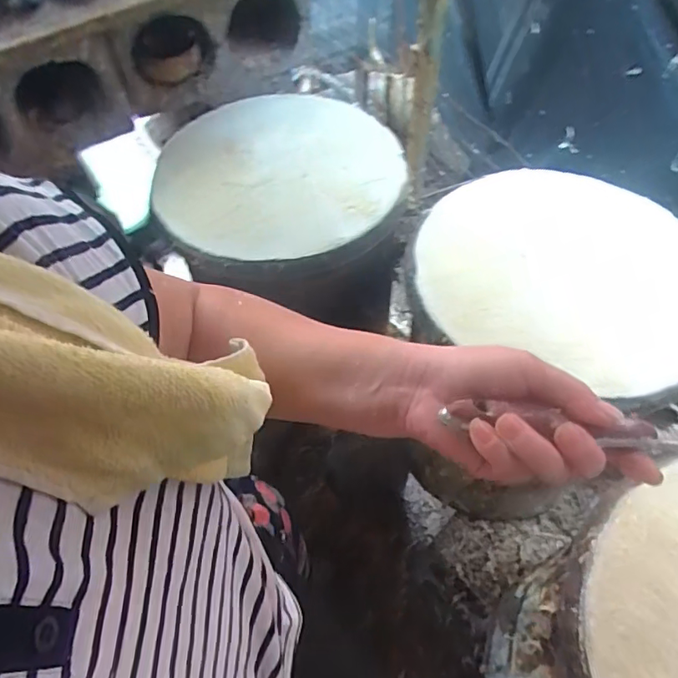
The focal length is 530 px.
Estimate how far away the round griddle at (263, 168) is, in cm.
82.8
